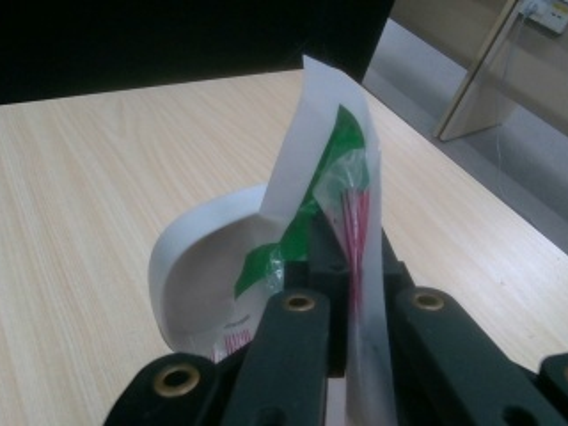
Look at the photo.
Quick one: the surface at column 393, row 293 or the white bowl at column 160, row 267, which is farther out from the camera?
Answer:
The white bowl at column 160, row 267
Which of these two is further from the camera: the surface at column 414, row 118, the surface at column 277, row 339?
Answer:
The surface at column 414, row 118
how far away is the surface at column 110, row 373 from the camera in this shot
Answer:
About 24.6 centimeters
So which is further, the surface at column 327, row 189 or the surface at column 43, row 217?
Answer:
The surface at column 43, row 217
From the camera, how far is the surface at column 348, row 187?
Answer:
About 8.9 centimeters
